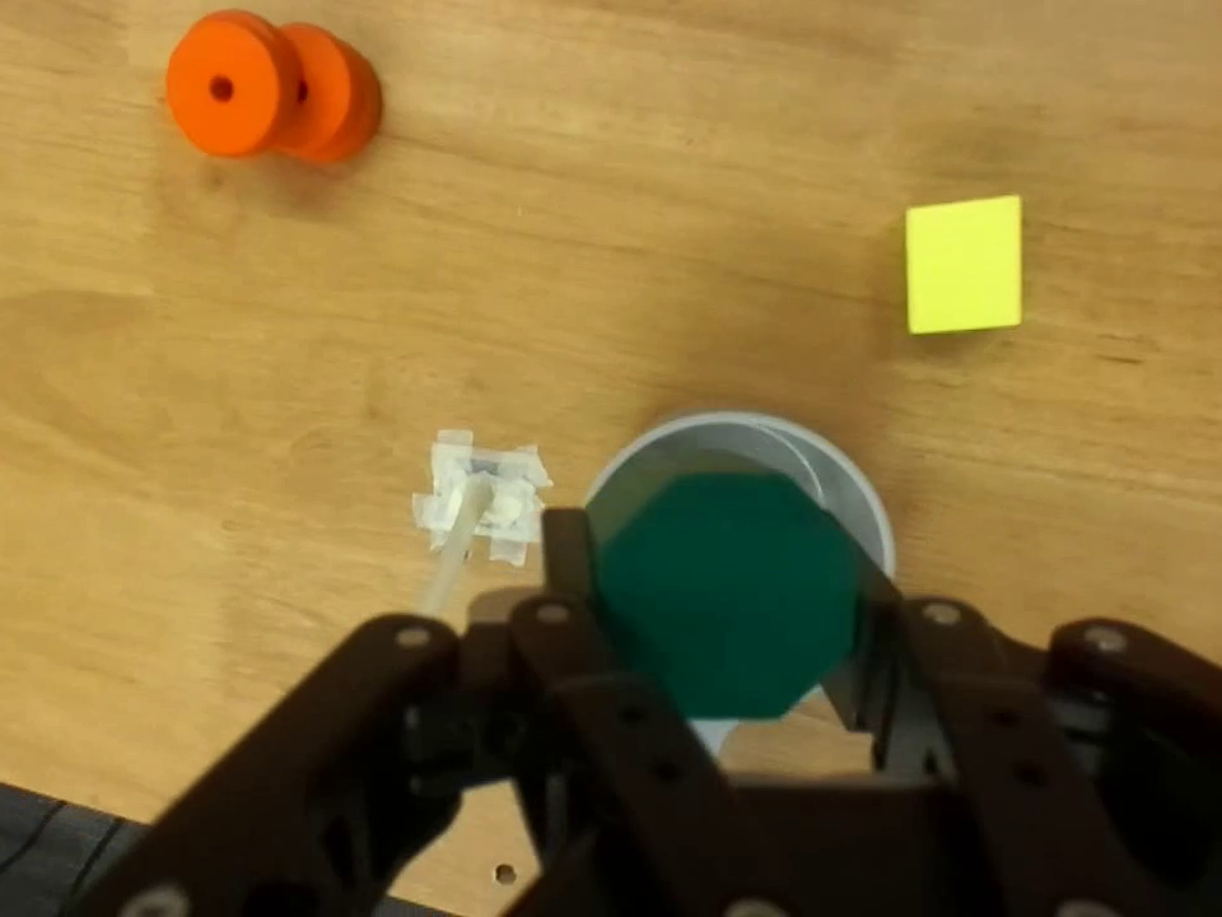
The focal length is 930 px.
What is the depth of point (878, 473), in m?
0.29
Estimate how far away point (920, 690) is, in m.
0.11
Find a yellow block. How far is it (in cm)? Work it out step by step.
Position in the image: (964, 237)
Opposite edges: (963, 201), (965, 329)
Apparent size = sqrt((965 - 963)**2 + (329 - 201)**2) = 128 px
Physical size ~ 3.4 cm
Depth = focal length * physical size / apparent size = 930 * 3.4 / 128 = 24.7 cm
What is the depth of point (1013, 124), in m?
0.26
